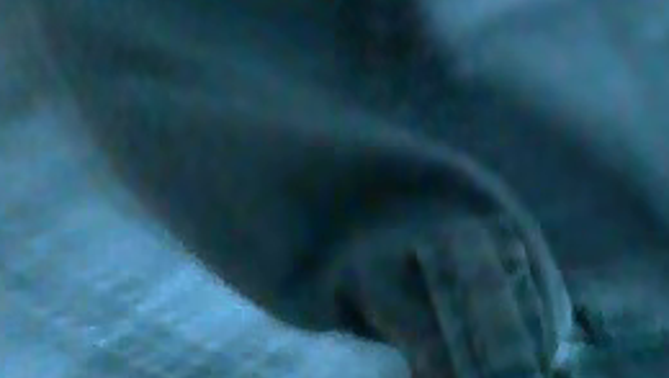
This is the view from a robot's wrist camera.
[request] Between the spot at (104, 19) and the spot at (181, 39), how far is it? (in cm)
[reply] 1.4 centimetres
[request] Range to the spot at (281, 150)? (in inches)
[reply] 6.6 inches
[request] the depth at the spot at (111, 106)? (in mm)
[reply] 170 millimetres
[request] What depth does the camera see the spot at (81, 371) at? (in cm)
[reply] 17.8 centimetres
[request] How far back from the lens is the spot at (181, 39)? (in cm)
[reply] 17.1 centimetres
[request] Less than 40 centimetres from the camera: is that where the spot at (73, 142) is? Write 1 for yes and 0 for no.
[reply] 1
